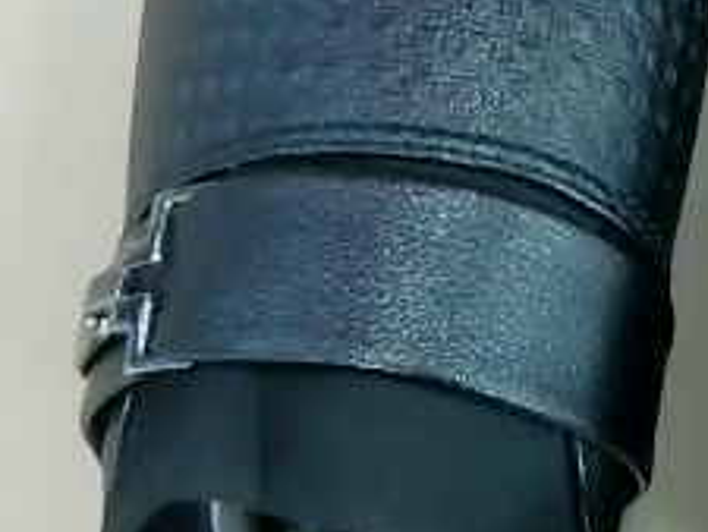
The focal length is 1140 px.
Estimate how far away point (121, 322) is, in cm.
13.2
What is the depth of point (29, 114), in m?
0.205
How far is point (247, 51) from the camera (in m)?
0.134
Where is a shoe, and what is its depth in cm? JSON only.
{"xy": [382, 316], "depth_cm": 11.9}
